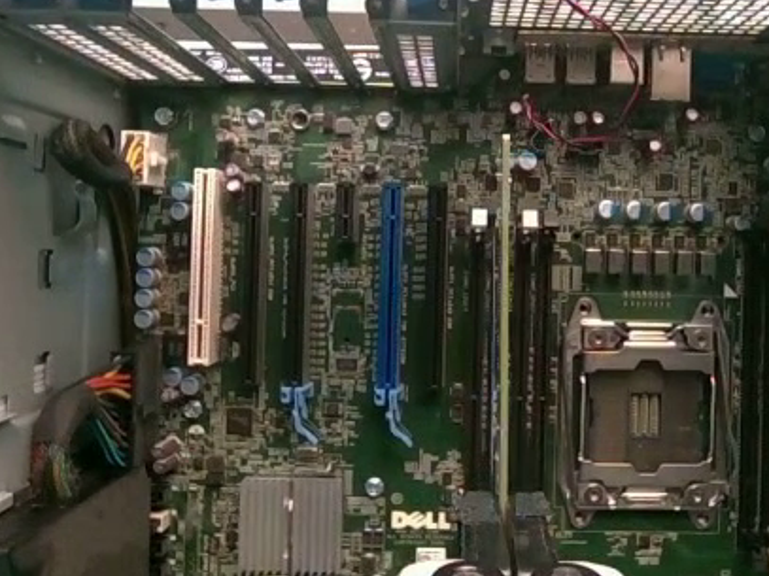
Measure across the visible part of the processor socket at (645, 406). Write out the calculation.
Real size ≈ 8.3 cm
Opposite edges: (643, 509), (648, 322)
Size in pixels = √((648 - 643)² + (509 - 322)²) = 187 px
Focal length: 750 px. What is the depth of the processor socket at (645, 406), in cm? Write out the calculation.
Distance from the camera = focal length · real size / size in pixels = 750 · 8.3 / 187 = 33.3 cm
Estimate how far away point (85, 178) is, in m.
0.279
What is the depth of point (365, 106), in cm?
33.9
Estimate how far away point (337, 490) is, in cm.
32.7
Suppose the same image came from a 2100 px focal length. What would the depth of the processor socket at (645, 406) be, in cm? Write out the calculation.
Distance from the camera = focal length · real size / size in pixels = 2100 · 8.3 / 187 = 93.2 cm
